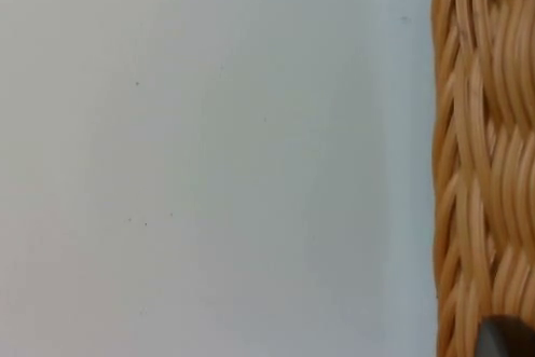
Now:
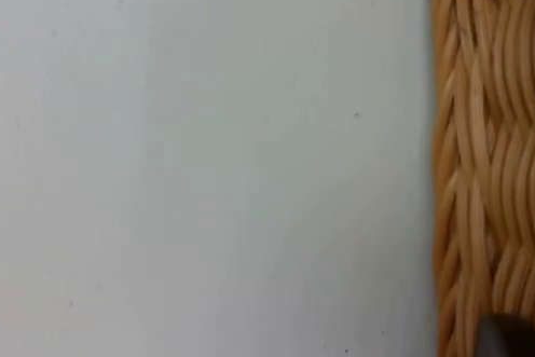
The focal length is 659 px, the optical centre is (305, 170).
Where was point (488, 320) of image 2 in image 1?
on the gripper
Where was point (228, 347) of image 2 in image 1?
[57, 214]
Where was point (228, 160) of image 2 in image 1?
[48, 105]
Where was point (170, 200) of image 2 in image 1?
[12, 127]
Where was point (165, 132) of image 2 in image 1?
[6, 89]
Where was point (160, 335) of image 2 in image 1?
[11, 204]
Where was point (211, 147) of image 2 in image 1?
[37, 97]
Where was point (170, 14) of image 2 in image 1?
[6, 25]
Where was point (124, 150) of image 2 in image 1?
out of view
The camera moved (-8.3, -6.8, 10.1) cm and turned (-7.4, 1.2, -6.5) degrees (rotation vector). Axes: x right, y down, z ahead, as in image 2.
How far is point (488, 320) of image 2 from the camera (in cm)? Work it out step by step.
In image 1: it moves with the camera, so can't triangulate
Depth ≈ 11.4 cm
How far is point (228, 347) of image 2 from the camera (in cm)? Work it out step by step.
In image 1: (57, 214)
Lens distortion: small
With the camera's turn undone = (57, 214) rotated by (7.4, -1.2, 6.5) degrees = (42, 99)
Parallax in y = 99 − 347 = -248 px
Pixels from centre = 99 − 170 = -71 px
Depth = (focal length × move down − pixels from centre × move ahead) / parallax = (659 × (-6.8) − (-71) × 10.1) / (-248) = (-4481.2 − (-717.1)) / (-248) = -3764.1 / (-248) = 15.2 cm
